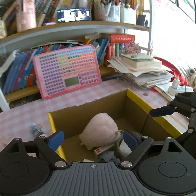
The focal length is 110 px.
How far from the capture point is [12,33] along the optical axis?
335 millimetres

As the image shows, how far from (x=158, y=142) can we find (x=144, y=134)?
0.250 metres

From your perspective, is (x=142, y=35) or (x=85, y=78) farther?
(x=142, y=35)

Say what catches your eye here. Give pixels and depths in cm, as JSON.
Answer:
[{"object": "pink keyboard toy", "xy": [67, 73], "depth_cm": 51.5}, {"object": "small red-and-white box", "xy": [103, 149], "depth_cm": 25.9}, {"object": "cardboard box", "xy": [139, 99], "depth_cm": 29.6}, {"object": "pink plush toy", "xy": [101, 127], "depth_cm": 24.4}, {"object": "small grey-blue toy", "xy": [108, 156], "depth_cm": 22.8}, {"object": "glue bottle", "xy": [36, 131], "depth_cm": 30.3}]

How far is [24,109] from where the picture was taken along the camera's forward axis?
42.8 cm

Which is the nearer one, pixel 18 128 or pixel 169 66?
pixel 18 128

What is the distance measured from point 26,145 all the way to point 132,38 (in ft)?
2.744

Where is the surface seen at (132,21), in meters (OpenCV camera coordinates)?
(0.198, -0.442, 0.518)

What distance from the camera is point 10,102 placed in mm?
467

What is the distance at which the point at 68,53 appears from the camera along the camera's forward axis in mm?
503

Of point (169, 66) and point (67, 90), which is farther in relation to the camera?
point (169, 66)

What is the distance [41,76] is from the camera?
1.515 feet

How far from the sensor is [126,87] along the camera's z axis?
0.573 meters

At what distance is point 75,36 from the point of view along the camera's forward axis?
637 mm

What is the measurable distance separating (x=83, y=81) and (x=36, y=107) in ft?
0.860

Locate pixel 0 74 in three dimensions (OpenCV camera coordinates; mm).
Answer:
(-478, -124, 391)

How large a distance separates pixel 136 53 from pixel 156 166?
0.764 metres

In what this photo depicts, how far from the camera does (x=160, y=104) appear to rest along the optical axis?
459 mm
